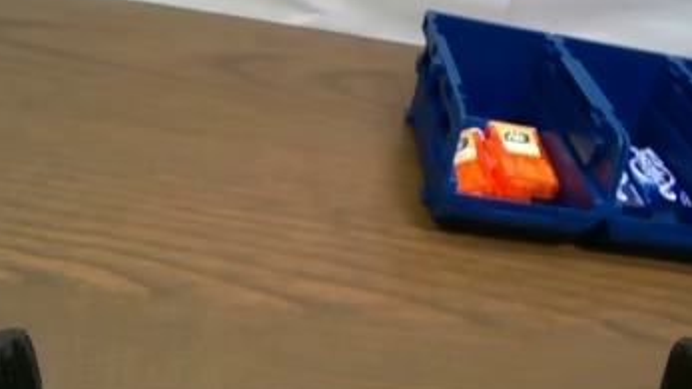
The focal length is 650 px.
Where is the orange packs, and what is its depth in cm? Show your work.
Position in the image: (505, 160)
Opposite edges: (489, 161), (547, 161)
Apparent size = 547 - 489 = 58 px
True size ~ 3.8 cm
Distance = focal length * true size / apparent size = 650 * 3.8 / 58 = 42.6 cm
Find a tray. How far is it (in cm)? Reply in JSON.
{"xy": [651, 104], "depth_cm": 50.5}
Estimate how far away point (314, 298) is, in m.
0.335
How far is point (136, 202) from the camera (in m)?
0.372
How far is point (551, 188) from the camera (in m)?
0.401
